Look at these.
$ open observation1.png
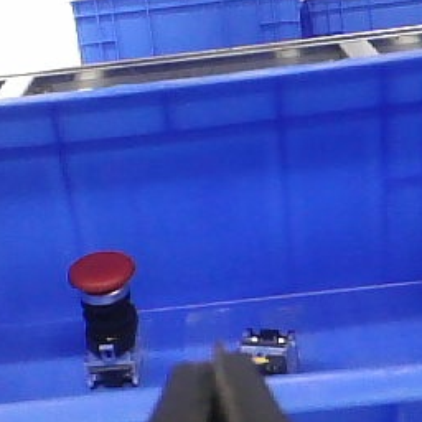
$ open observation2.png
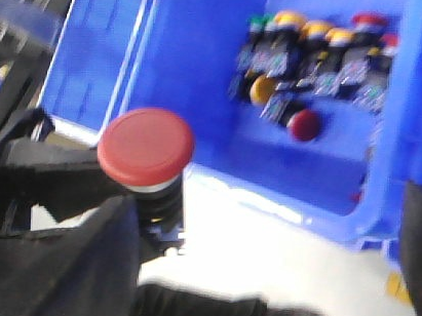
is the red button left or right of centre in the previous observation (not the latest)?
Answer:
left
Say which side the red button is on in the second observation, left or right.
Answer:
left
